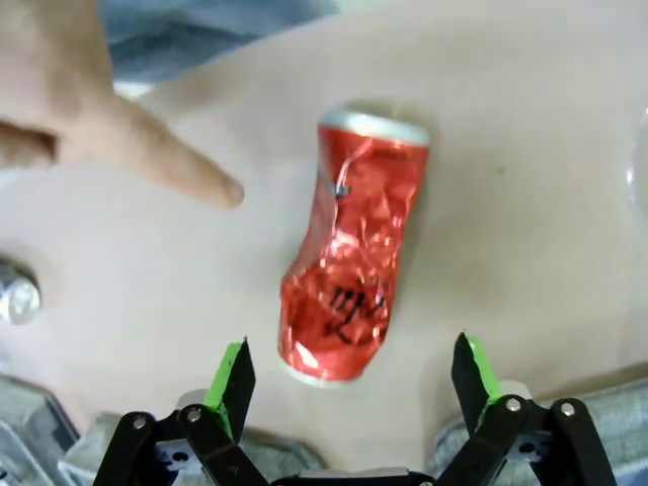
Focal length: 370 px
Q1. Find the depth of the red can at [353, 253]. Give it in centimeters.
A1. About 15.6 centimeters.

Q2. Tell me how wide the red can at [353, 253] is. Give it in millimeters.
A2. That'd be about 43 millimeters.

